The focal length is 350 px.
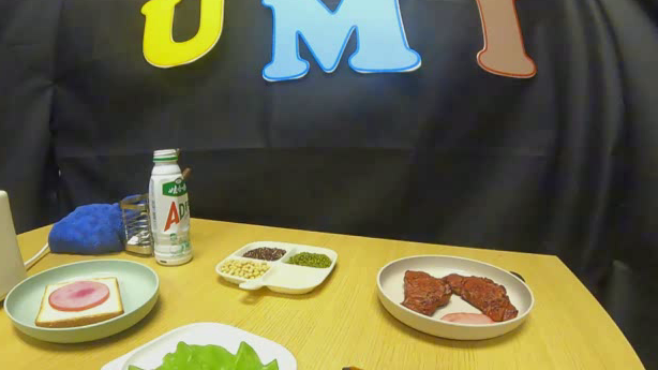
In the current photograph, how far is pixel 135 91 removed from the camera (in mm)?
900

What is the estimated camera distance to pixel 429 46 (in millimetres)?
688

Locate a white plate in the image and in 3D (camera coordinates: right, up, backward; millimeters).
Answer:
(508, 316), at (221, -162, -349)

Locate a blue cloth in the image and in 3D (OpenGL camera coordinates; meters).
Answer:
[89,227], at (-0.425, -0.075, -0.520)

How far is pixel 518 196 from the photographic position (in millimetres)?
688

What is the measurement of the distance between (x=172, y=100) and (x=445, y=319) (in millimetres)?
874

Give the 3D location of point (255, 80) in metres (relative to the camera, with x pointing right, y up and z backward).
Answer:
(-0.163, 0.292, -0.802)

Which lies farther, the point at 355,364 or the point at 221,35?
the point at 221,35

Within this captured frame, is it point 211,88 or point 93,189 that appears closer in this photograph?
point 211,88

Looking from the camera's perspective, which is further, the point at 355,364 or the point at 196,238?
the point at 196,238

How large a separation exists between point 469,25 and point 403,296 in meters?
0.659

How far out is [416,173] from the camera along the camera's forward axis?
732mm

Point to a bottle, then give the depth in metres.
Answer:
(169, 208), 0.499 metres

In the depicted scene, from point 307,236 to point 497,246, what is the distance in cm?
42.8

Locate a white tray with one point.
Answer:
(234,336)

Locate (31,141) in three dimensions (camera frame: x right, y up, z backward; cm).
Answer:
(-104.2, 24.1, -92.9)

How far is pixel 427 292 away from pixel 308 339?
17.5 centimetres

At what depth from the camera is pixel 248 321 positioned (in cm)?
35.2

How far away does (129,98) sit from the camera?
909mm

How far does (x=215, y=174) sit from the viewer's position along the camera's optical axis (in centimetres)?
84.7

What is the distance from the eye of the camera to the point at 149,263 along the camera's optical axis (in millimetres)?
514

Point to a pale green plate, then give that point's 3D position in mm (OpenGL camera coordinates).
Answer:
(118, 319), at (-205, -148, -277)
